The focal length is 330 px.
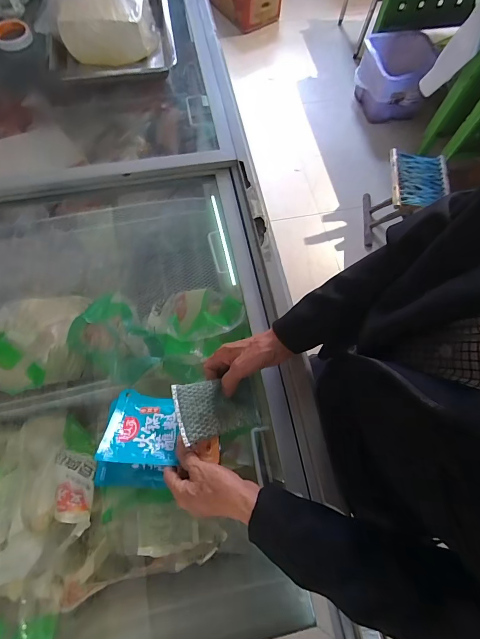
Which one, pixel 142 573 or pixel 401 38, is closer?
pixel 142 573

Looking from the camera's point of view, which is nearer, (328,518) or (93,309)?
(328,518)

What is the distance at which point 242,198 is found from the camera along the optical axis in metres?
0.687

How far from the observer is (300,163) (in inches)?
73.64

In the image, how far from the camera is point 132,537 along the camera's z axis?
0.548 m

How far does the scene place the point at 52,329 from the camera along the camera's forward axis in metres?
0.633

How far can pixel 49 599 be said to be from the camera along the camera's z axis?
0.519 metres

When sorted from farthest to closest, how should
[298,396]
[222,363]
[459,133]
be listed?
[459,133], [298,396], [222,363]

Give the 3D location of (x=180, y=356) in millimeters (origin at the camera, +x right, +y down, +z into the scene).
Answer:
(-108, 66, 593)

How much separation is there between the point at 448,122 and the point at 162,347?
190.0 cm

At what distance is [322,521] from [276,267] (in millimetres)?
404

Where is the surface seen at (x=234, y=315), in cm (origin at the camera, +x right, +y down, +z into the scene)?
(-1.0, -0.8, 63.2)

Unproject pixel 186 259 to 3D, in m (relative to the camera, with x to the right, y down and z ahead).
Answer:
(-0.142, -0.159, 0.871)

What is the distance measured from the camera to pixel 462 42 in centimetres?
138.4

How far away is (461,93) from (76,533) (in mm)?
2143

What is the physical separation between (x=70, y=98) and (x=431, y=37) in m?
2.241

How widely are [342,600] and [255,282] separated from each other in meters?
0.464

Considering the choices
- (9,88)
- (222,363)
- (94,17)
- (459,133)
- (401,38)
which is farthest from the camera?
(401,38)

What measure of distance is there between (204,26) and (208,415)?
3.264 ft

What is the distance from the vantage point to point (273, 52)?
2.311 meters

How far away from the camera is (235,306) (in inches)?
25.26

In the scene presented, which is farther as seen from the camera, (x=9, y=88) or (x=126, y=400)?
(x=9, y=88)

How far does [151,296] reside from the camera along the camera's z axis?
87.7 centimetres
